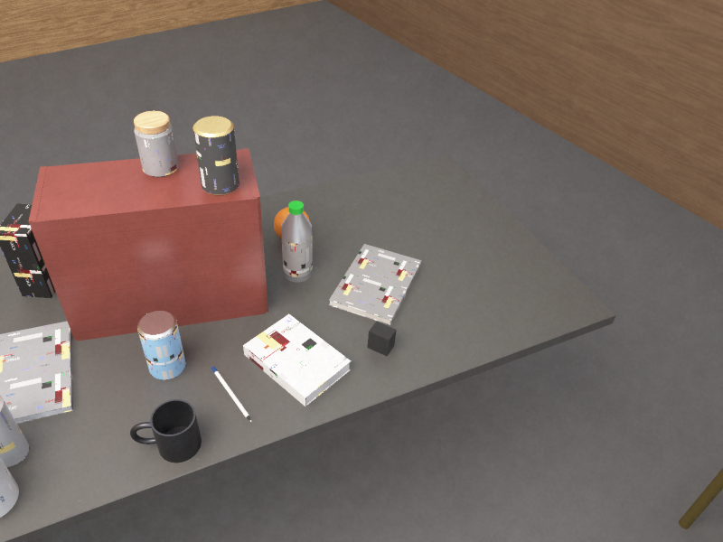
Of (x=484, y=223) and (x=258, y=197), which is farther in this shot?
(x=484, y=223)

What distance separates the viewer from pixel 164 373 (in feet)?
3.71

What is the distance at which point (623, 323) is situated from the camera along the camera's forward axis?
2250mm

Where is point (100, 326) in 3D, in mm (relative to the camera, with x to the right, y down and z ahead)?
(-498, 106, 1197)

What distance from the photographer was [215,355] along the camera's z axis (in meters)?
1.20

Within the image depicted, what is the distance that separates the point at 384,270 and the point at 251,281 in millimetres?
310

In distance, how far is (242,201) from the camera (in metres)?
1.09

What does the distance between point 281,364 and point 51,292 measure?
1.710 feet

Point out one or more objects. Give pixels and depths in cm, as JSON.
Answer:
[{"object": "book", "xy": [375, 284], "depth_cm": 134.5}, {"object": "block", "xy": [381, 338], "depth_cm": 119.2}, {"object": "bottle", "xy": [296, 244], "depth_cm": 128.7}, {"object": "can", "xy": [216, 155], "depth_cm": 103.4}]

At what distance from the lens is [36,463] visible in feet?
3.33

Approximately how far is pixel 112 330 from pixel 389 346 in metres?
0.54

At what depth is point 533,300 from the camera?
1.35 metres

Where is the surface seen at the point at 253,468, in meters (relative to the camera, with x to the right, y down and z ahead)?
(-0.303, 0.554, 1.757)

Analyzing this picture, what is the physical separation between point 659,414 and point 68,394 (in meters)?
1.70

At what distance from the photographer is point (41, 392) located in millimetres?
1099

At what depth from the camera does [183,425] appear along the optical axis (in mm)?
1074

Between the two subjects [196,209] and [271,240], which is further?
[271,240]

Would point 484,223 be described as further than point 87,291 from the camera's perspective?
Yes
